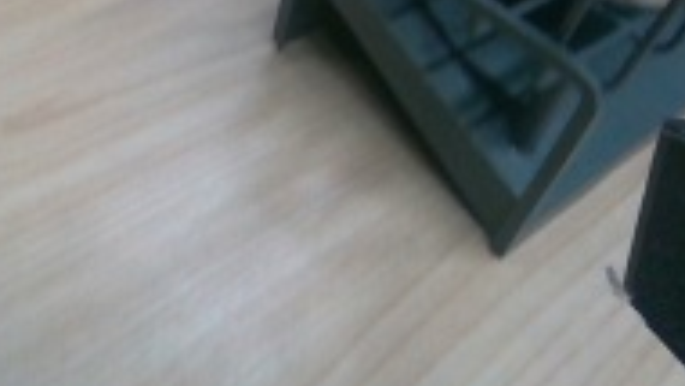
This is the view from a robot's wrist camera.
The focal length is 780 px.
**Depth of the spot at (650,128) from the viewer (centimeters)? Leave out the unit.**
24.3

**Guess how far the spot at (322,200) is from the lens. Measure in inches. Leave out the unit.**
8.4

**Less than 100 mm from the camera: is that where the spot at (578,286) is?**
No.

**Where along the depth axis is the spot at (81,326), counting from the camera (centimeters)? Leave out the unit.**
17.3

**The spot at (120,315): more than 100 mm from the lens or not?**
Yes.

